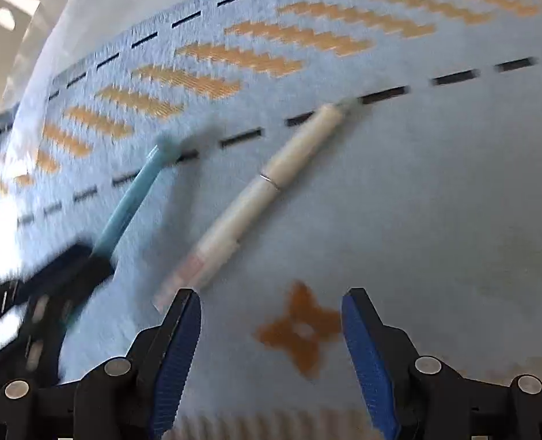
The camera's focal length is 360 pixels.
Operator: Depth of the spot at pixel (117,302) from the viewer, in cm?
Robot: 19.0 centimetres.
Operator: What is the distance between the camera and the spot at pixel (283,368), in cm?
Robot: 14.9 centimetres.
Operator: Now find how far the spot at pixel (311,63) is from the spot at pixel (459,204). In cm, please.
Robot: 11.1 centimetres.
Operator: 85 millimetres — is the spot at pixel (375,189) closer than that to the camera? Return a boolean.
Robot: False
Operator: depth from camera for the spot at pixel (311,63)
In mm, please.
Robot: 186 millimetres.
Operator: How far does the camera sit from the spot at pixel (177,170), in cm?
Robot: 19.8 centimetres.
